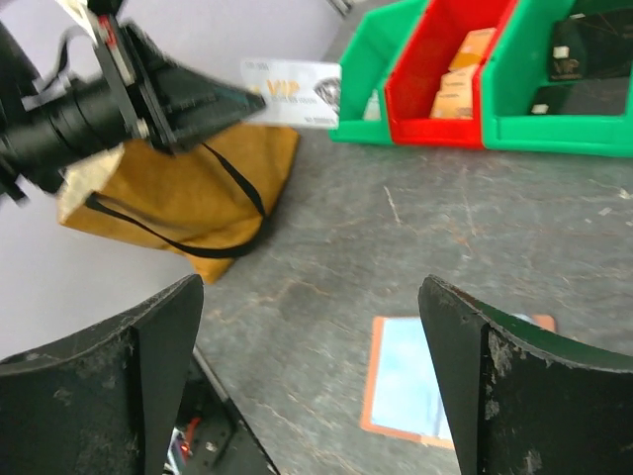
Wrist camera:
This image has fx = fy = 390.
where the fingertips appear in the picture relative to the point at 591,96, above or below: below
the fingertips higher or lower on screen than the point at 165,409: higher
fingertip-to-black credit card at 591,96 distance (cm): 34.0
